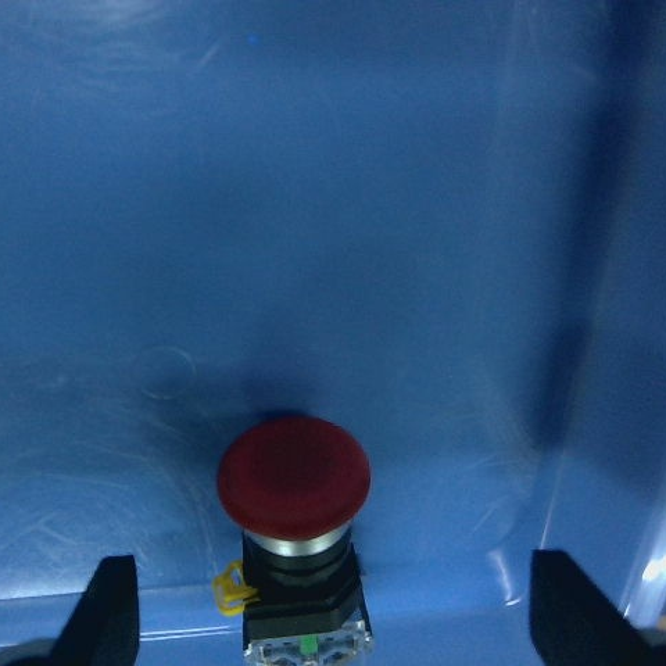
the red cap at (294,475) aperture needed ... 1.5 inches
